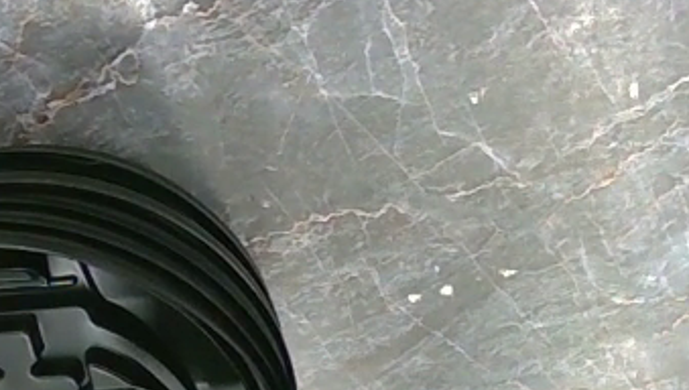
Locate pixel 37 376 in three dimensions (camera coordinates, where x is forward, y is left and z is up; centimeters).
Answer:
(15.0, 5.5, -3.2)

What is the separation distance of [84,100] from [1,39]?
0.02 metres

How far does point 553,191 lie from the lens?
187 mm

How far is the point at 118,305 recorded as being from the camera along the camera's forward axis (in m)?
0.15

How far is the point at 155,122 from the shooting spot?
171mm

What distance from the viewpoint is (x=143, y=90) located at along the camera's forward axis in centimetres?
16.8

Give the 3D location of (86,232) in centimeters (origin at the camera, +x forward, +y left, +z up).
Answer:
(14.3, 4.3, -0.6)

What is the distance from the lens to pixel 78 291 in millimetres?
149

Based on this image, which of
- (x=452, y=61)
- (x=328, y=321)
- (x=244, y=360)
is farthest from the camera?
(x=328, y=321)

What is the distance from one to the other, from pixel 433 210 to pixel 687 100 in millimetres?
53

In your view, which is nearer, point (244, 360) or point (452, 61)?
point (244, 360)

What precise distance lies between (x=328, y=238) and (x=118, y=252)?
2.19 inches

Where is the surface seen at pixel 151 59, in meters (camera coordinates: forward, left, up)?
(0.165, 0.036, 0.025)

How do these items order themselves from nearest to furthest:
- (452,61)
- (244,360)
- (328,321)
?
(244,360)
(452,61)
(328,321)

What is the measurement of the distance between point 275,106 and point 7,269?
0.06m

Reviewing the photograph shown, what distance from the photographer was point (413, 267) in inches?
7.57

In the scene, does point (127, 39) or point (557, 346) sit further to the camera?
point (557, 346)

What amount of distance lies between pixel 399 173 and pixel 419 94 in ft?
0.06

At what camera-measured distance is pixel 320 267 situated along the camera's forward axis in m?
0.19

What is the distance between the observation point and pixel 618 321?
20.5 centimetres

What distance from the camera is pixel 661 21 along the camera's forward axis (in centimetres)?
17.2

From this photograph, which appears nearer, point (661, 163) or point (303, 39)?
point (303, 39)
